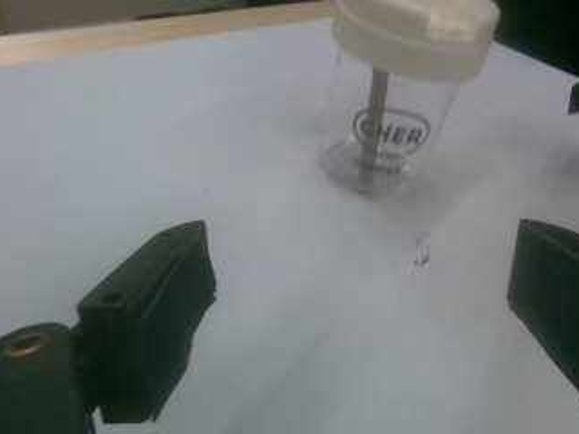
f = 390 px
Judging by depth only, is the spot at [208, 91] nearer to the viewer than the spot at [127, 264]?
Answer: no
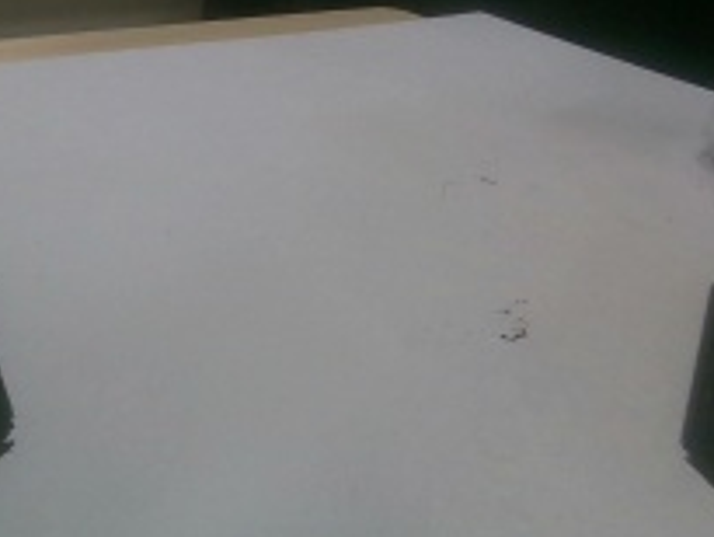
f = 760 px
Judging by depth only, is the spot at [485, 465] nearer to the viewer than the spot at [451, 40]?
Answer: yes
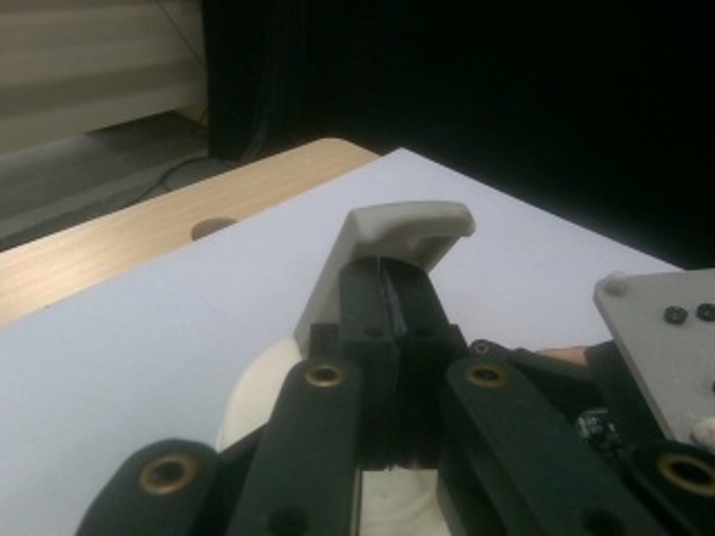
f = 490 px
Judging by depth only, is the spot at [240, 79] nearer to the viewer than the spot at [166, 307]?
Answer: no
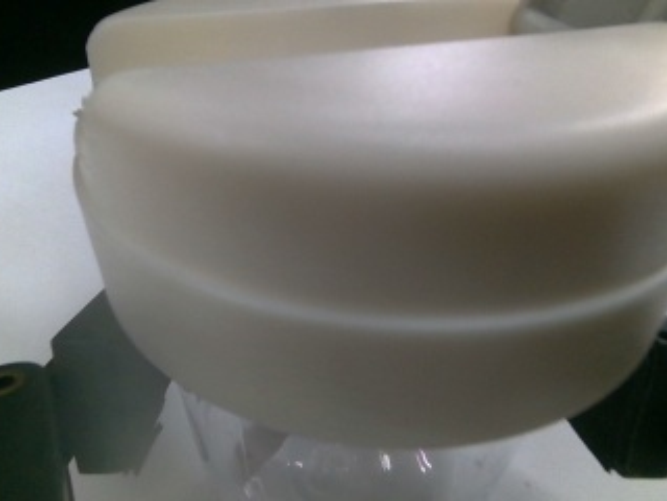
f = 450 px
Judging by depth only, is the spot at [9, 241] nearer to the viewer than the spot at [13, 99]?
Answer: yes
